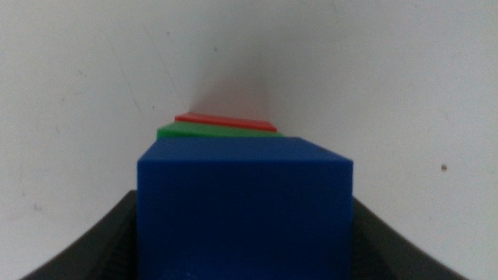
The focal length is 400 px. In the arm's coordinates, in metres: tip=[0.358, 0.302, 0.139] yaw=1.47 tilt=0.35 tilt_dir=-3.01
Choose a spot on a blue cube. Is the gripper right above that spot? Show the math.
Blue cube: pixel (244, 209)
Where the gripper would land: (236, 226)
Offset right in the picture ≈ 0.002 m
Offset up in the picture ≈ 0.008 m
Picture right, in the arm's axes = (cos(yaw), sin(yaw)) = (cos(1.47), sin(1.47)) = (0.101, 0.995)
Picture up, in the arm's axes = (-sin(yaw), cos(yaw)) = (-0.995, 0.101)
Move = offset right × picture right + offset up × picture up = 0.002 × (0.101, 0.995) + 0.008 × (-0.995, 0.101) = (-0.008, 0.003) m
Target = tip + move = (0.358, 0.302) + (-0.008, 0.003) = (0.350, 0.305) m
Distance to move = √((-0.008)² + 0.003²) = 0.009 m
Lined up (within 0.02 m)? 0.009 < 0.02, so yes
